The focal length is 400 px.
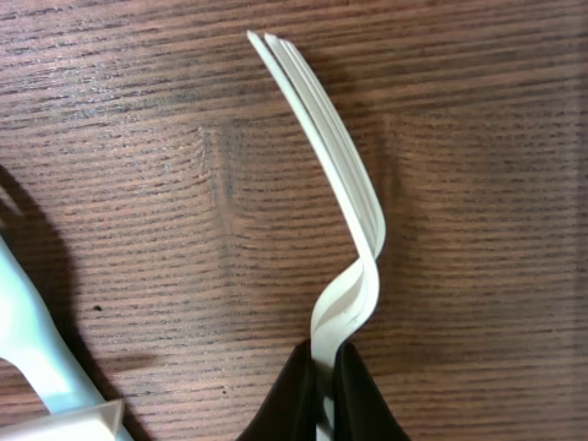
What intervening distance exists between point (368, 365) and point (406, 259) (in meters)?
0.030

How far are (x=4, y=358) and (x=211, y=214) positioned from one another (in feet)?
0.193

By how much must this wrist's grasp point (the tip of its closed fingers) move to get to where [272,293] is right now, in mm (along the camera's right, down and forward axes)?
(-13, -17, 1)

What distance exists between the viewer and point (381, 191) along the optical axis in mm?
87

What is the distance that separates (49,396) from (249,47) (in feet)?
0.307

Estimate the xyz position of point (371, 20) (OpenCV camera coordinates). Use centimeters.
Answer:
(1.6, -4.0, 7.9)

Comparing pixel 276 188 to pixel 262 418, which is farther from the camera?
pixel 276 188

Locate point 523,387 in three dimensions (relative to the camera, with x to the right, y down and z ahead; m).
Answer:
(0.060, 0.043, 0.097)

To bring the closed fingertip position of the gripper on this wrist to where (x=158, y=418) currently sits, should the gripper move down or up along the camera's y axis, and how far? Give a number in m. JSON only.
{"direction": "down", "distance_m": 0.018}

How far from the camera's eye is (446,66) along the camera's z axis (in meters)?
0.080

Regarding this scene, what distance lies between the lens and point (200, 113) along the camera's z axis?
0.281ft

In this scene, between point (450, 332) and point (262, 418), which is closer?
point (262, 418)

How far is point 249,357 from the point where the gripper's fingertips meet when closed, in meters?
0.019

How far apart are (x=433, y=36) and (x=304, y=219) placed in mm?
47

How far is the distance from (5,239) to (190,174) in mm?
46

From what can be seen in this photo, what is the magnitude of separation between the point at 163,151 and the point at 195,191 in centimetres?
1.1

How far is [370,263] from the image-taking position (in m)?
0.087

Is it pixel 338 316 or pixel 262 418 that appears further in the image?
pixel 338 316

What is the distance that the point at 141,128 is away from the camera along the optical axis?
8.8 cm

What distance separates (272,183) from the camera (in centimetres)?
8.9

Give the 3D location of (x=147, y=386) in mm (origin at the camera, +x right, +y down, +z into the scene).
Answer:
(-37, 42, 105)

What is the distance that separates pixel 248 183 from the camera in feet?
0.292

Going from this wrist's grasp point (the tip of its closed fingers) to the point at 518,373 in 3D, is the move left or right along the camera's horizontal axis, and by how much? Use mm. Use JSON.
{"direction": "right", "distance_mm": 50}

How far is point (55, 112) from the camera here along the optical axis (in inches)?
3.46

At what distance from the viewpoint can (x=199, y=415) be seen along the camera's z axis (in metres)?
0.106
